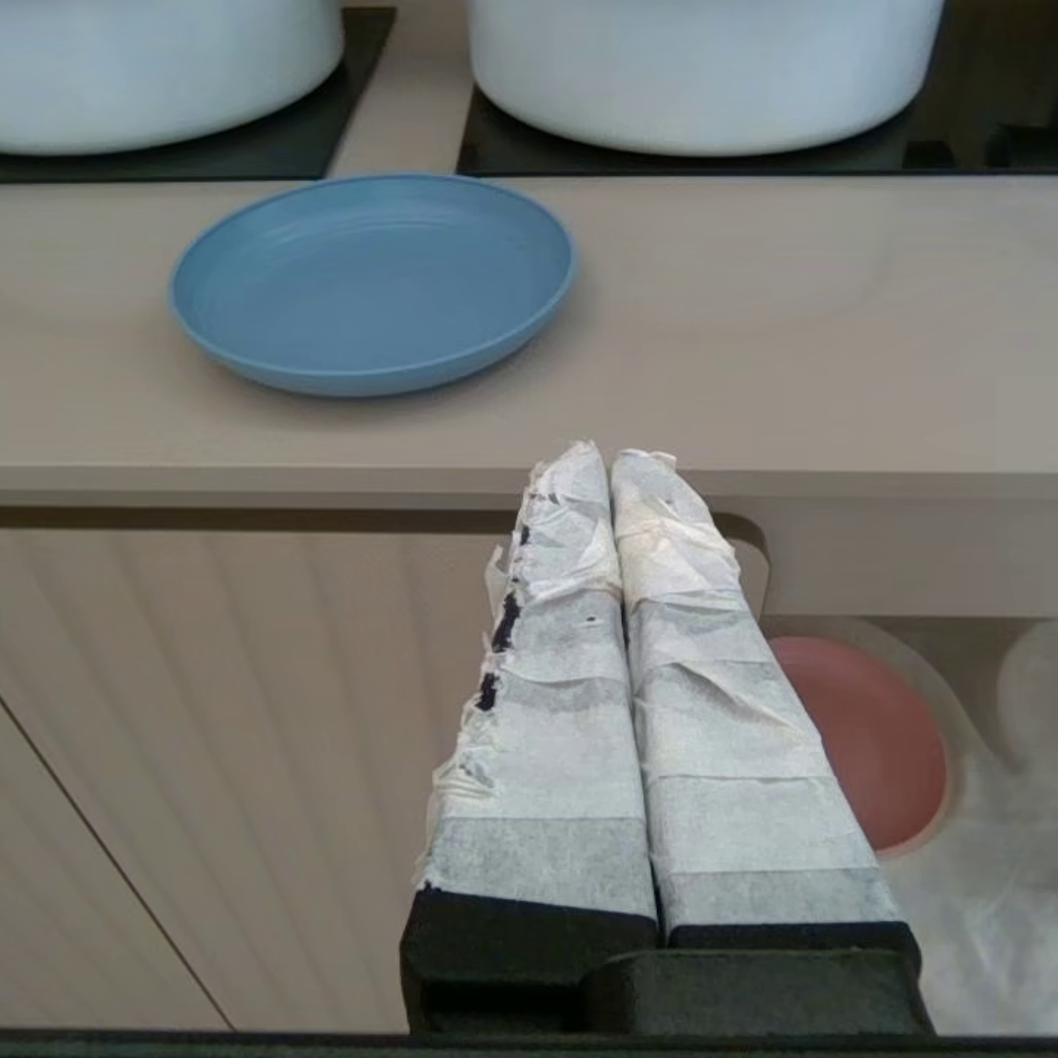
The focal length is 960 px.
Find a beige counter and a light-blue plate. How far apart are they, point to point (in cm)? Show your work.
Beige counter: pixel (908, 338), depth ≈ 46.4 cm
Light-blue plate: pixel (375, 284), depth ≈ 50.0 cm
Difference in the image plane ≈ 26.6 cm
Depth difference = 50.0 − 46.4 = 3.6 cm
Total distance = √(difference in the image plane² + depth difference²) = √(26.6² + 3.6²) = 26.8 cm
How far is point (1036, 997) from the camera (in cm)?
74.4
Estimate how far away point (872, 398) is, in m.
0.432
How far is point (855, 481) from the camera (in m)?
0.402
